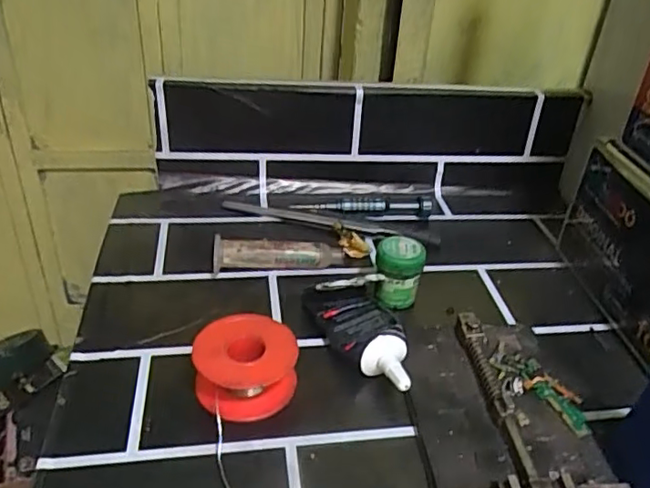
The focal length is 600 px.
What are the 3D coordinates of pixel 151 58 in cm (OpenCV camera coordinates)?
(-29.0, -31.1, 103.4)

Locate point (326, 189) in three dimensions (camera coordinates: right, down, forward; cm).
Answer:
(0.2, -4.6, 51.0)

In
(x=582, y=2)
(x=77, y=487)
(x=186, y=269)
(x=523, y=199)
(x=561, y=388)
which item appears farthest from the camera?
(x=582, y=2)

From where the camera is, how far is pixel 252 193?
49.9cm

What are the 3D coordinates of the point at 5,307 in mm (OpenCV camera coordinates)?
(-621, 125, 1210)

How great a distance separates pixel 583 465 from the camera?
0.289 metres

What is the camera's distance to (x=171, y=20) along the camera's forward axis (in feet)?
3.271

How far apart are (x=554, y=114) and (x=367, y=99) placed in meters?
0.166

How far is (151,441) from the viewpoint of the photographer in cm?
29.8

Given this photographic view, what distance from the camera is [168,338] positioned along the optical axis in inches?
13.91

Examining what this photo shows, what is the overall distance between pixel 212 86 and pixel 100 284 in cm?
17.1

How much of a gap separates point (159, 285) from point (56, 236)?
2.691 ft

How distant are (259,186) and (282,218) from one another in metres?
0.042

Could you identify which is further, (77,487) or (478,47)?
(478,47)

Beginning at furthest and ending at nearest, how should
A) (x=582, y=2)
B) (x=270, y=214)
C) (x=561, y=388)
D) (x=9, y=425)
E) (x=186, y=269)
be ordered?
(x=9, y=425)
(x=582, y=2)
(x=270, y=214)
(x=186, y=269)
(x=561, y=388)

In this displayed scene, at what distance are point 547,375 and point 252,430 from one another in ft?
0.540

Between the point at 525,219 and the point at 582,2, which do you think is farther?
the point at 582,2

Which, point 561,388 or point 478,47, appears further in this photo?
point 478,47

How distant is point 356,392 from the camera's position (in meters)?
0.333

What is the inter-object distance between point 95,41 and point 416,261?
0.825 meters

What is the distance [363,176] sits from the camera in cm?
51.6

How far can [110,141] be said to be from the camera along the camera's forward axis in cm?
104.6

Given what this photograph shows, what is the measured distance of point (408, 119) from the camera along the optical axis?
0.508 metres
